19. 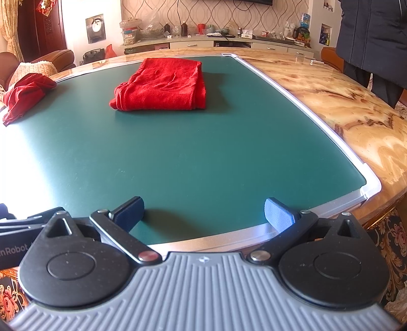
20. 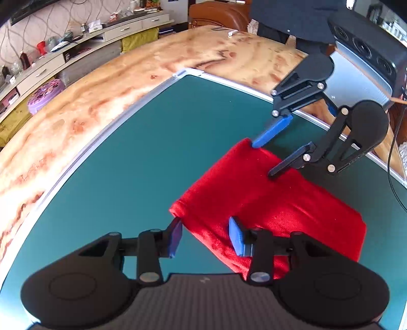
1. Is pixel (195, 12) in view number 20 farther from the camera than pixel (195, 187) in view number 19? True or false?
true
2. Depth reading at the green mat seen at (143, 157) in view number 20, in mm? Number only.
225
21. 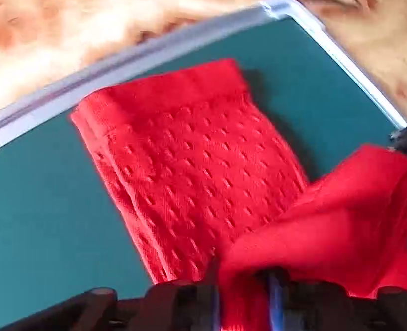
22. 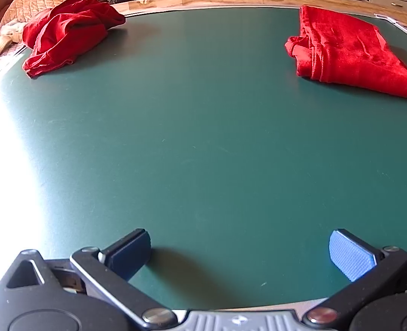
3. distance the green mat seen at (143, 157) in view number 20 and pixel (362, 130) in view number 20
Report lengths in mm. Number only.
241
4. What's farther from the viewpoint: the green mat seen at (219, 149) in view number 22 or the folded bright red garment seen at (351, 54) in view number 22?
folded bright red garment
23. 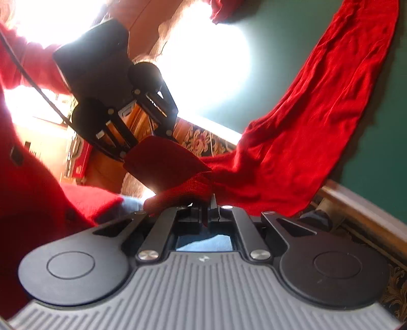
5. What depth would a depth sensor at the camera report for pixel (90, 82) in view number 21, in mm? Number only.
193
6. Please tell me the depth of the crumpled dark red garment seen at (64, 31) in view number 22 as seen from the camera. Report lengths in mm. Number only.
352
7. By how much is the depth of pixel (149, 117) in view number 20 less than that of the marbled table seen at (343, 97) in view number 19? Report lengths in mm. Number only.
137
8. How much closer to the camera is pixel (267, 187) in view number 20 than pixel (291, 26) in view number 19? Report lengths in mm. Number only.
1707
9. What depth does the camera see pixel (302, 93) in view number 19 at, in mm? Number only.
379
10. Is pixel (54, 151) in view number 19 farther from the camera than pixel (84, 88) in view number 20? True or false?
false
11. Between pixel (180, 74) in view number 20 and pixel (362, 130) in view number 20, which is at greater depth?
pixel (180, 74) in view number 20
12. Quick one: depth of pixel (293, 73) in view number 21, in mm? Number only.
257
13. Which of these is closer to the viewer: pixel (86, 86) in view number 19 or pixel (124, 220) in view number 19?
pixel (124, 220) in view number 19
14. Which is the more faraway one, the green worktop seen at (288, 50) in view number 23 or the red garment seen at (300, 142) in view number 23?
green worktop
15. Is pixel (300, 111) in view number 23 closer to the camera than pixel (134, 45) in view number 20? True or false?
true
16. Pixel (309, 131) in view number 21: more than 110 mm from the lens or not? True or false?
true
